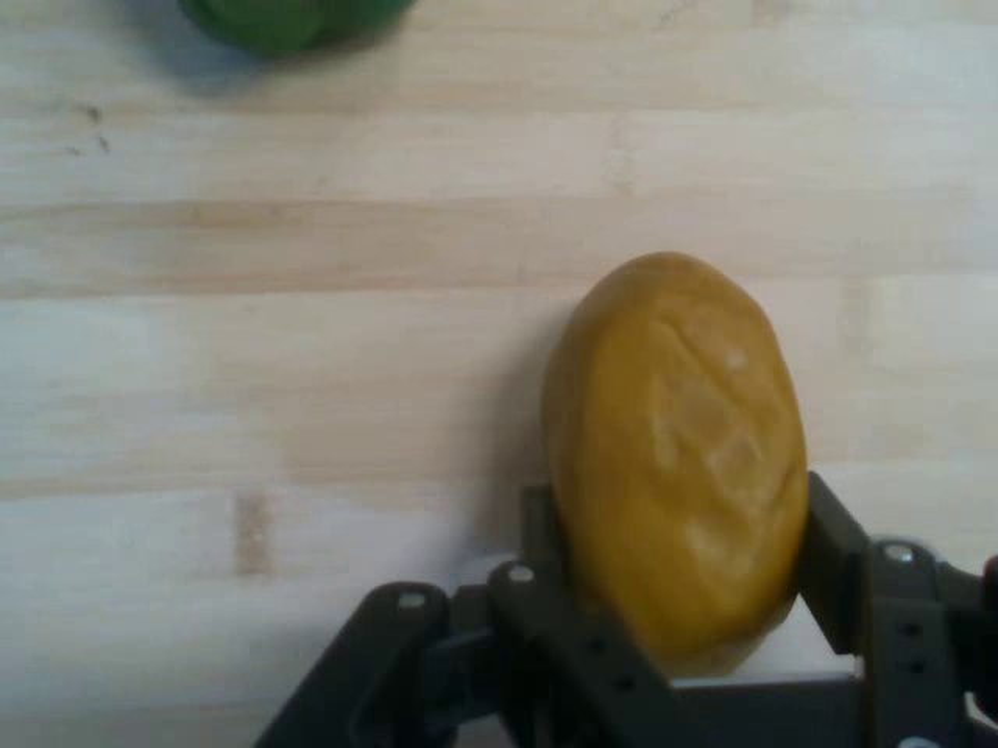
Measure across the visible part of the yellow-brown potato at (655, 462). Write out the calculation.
Real size: about 4.4 cm
Edge pixels: (553, 490), (800, 424)
Size in pixels = sqrt((800 - 553)^2 + (490 - 424)^2) = 256 px
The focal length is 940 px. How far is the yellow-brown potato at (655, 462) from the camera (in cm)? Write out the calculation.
Distance from the camera = focal length * real size / size in pixels = 940 * 4.4 / 256 = 16.2 cm
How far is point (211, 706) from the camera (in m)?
0.211
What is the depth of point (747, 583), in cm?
15.0
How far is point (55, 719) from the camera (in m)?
0.207
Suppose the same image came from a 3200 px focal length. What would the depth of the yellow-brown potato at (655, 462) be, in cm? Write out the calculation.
Distance from the camera = focal length * real size / size in pixels = 3200 * 4.4 / 256 = 55.0 cm
